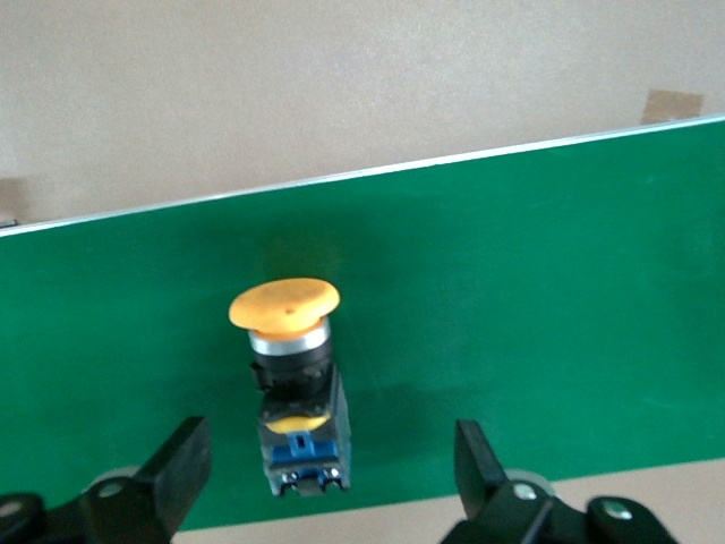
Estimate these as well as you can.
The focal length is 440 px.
Can you tell if pixel (308, 460) is more than 300mm away from the camera?
a: No b: Yes
-> a
Guess how far the yellow-capped button near (293, 374) is from the lens.
a: 219mm b: 152mm
-> b
How far does pixel (391, 366) lie from the point of view of this shot?
a: 182mm b: 336mm
-> a
